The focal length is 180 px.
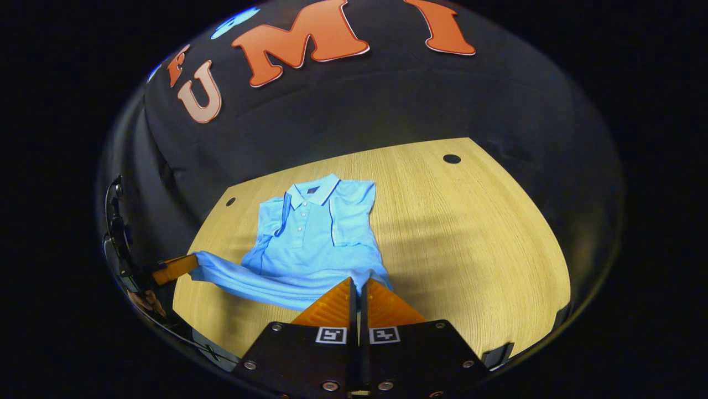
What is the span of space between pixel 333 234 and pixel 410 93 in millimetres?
465

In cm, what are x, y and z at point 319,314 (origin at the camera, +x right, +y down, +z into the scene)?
(-2.1, 7.5, 8.5)

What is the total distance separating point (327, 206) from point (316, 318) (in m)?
0.359

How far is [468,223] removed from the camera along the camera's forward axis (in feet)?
0.950

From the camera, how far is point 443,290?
0.218 metres

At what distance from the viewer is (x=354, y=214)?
14.58 inches

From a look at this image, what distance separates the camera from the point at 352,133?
0.527 meters

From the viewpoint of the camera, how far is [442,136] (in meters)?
0.517

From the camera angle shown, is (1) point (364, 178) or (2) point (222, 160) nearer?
(1) point (364, 178)

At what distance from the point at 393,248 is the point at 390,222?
0.067m

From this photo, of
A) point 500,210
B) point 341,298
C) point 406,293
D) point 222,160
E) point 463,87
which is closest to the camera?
point 341,298

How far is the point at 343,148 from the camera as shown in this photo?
578 mm

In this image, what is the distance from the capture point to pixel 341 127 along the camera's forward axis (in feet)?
1.664

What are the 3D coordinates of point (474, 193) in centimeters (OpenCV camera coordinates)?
(27.3, -2.7, 33.6)

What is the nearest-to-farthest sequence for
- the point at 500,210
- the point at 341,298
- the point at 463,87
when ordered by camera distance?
the point at 341,298 < the point at 500,210 < the point at 463,87

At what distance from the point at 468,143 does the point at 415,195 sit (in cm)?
36.1

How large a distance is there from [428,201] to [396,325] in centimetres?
32.7

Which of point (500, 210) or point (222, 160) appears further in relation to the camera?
point (222, 160)

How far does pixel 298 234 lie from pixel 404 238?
0.227 metres

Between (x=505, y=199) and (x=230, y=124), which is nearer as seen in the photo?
(x=505, y=199)

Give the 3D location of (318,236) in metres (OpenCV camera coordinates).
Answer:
(-0.077, 0.079, 0.364)

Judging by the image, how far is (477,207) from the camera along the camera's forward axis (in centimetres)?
30.8

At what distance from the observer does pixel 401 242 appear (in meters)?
0.307
